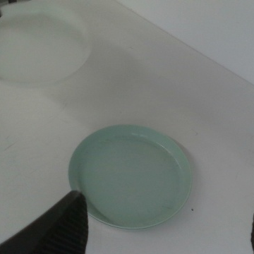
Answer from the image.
Q: Does the mint green bowl at (130, 176) fit in 50 centimetres of space side to side?
A: yes
Q: What distance separates the lifted white bowl at (29, 42) from the camera, in centimetres? Roughly is fine.
A: 61
